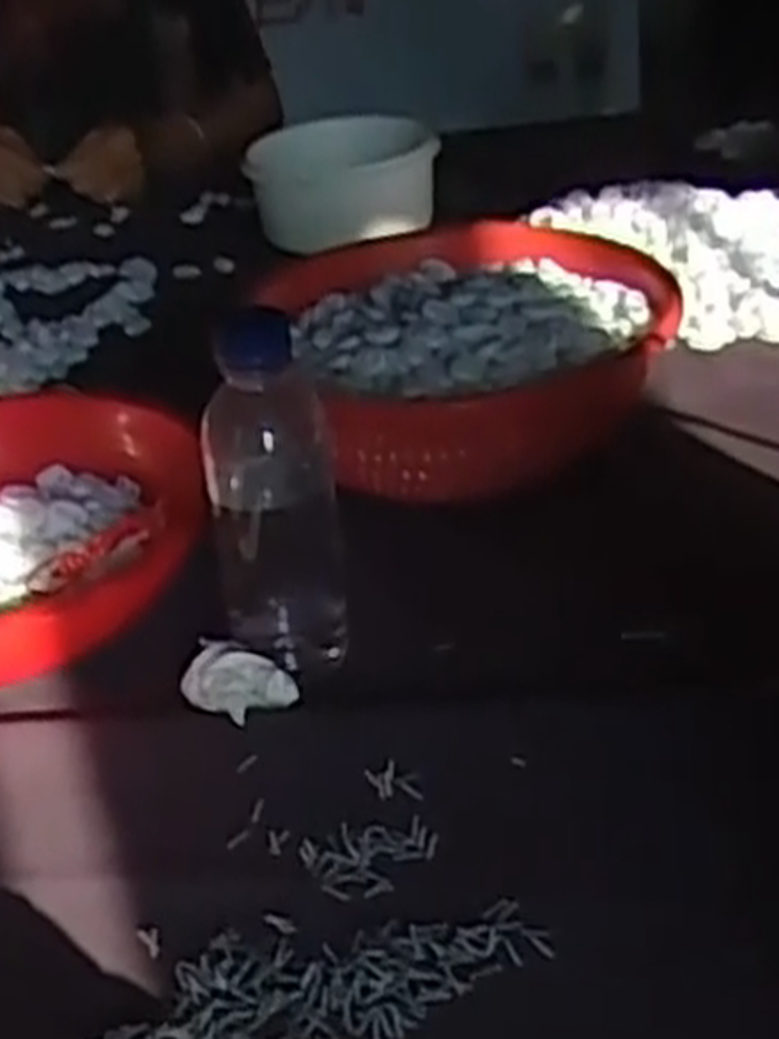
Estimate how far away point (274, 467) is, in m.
0.623
